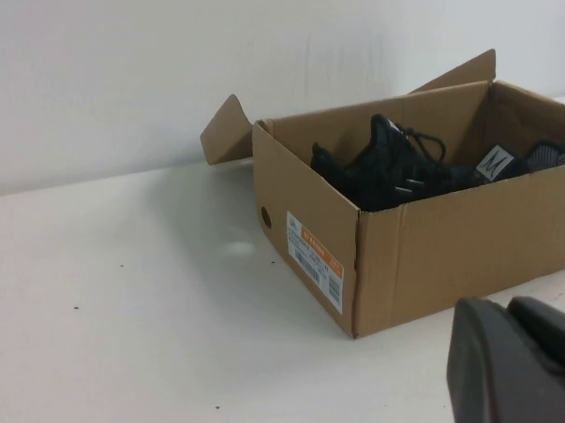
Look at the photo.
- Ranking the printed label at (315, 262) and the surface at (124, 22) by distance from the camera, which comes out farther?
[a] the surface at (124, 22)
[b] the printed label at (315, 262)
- a
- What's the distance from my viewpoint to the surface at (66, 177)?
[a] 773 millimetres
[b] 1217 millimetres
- a
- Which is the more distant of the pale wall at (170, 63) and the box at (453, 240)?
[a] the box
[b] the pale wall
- b
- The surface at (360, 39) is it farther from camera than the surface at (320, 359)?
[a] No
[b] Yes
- b
